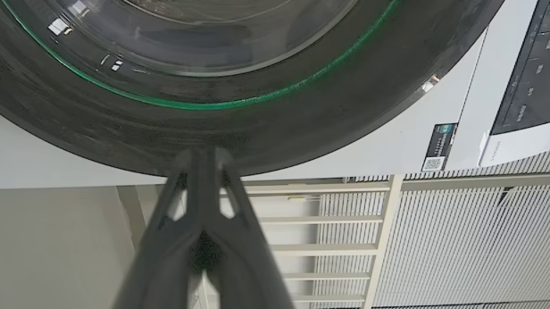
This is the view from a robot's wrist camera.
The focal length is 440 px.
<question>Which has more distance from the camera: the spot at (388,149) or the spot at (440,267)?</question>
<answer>spot at (440,267)</answer>
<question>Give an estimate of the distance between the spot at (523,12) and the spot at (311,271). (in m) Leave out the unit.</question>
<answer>1.63</answer>
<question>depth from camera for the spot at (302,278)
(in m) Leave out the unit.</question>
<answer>1.89</answer>
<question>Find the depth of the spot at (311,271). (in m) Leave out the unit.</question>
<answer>1.89</answer>
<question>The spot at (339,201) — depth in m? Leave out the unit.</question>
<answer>1.73</answer>
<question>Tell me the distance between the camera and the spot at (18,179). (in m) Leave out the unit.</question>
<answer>0.44</answer>
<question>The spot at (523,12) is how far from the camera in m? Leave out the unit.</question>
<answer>0.38</answer>
